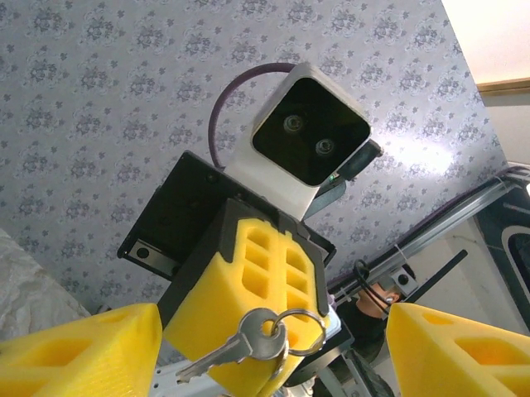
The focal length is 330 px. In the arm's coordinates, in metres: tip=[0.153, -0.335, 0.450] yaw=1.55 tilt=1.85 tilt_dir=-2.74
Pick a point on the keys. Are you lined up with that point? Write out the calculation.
Keys: pixel (253, 339)
Spot straight below the gripper: (269, 318)
Gap right in the picture: about -0.004 m
Gap up in the picture: about -0.020 m
Picture right, in the arm's axes = (cos(yaw), sin(yaw)) = (cos(1.55), sin(1.55)) = (0.021, 1.000)
Picture up, in the arm's axes = (-sin(yaw), cos(yaw)) = (-1.000, 0.021)
Move = gap right * picture right + gap up * picture up = -0.004 * (0.021, 1.000) + (-0.020) * (-1.000, 0.021) = (0.020, -0.004) m
Goal = tip + move = (0.153, -0.335) + (0.020, -0.004) = (0.173, -0.339) m
Length of the move = sqrt(0.020^2 + (-0.004)^2) = 0.02040 m
Lined up (within 0.02 m)? 0.02040 >= 0.02, so no
